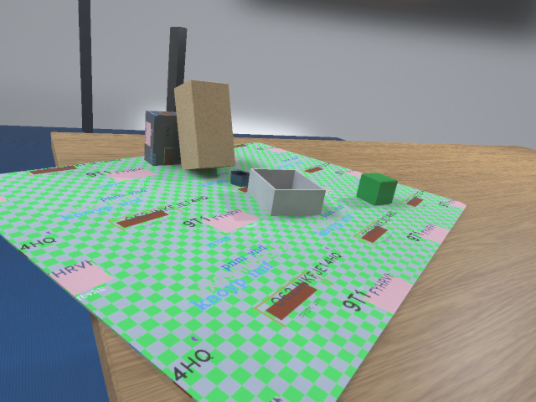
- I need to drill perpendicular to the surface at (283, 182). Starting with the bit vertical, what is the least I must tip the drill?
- 90 deg
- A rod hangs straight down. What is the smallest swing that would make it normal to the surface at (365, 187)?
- 90 deg
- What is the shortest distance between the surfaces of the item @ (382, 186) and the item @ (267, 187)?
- 9.0 centimetres
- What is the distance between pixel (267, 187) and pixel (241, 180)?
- 7.6 centimetres
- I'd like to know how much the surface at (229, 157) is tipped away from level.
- 69 deg
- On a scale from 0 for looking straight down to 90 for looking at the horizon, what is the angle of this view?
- 70 deg
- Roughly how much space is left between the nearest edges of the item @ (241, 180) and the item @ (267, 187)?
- 1.6 centimetres
